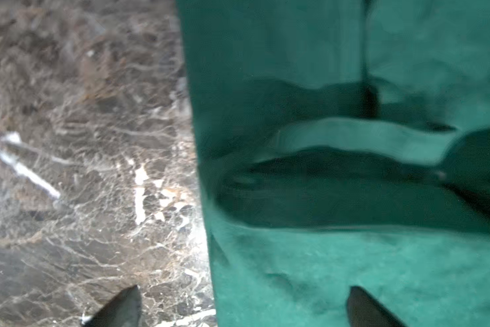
The marble: how far in front of the fingers, along the direction the hand points in cm? Tell me briefly.
That'd be 6.2 cm.
Give the lateral move that would center the gripper on the marble. Report lengths in cm. Tell me briefly.
Maybe 12.0 cm left.
